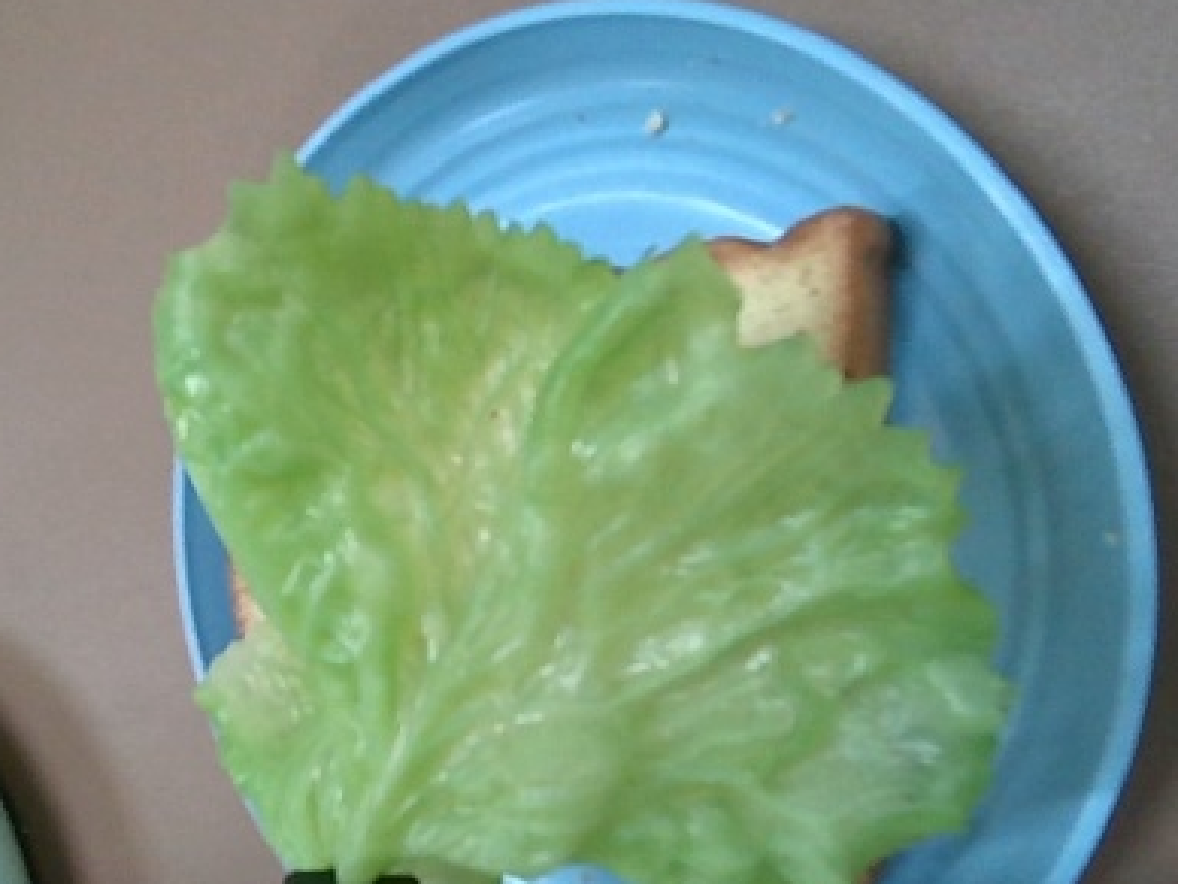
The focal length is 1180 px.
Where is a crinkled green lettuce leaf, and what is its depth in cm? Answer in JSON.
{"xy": [613, 594], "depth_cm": 13.9}
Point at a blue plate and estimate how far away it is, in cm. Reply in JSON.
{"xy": [631, 125], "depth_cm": 21.0}
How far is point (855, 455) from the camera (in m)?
0.14
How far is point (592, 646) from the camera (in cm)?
13.9
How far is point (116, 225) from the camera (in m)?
0.32
